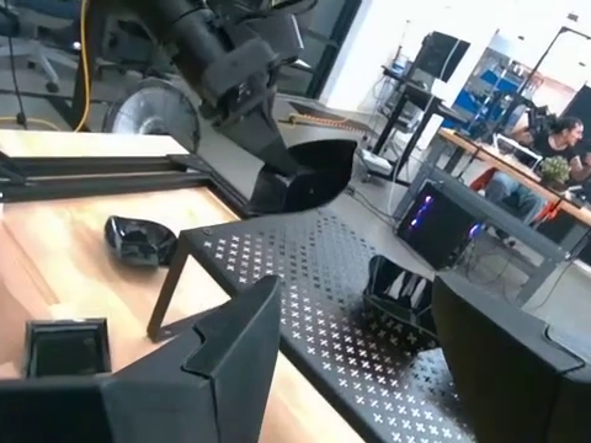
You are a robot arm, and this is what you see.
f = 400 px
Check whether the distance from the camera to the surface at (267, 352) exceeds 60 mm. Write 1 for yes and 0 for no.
1
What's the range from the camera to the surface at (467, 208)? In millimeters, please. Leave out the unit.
2757
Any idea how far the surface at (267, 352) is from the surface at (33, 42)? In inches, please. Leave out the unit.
148.4
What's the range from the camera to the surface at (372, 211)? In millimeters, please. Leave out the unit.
3234
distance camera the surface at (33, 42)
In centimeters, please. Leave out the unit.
305.2
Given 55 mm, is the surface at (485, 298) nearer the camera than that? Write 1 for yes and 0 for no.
0
